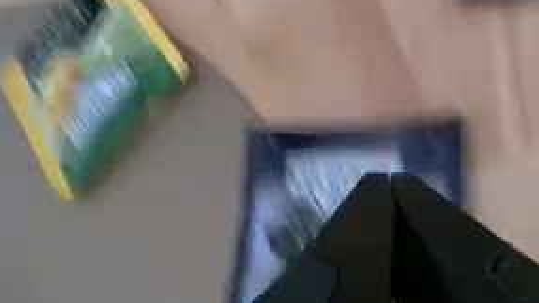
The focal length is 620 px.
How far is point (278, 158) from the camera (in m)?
0.18
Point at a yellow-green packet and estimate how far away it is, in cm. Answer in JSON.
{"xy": [93, 72], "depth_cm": 21.8}
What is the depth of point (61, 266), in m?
0.20
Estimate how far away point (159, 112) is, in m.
0.20
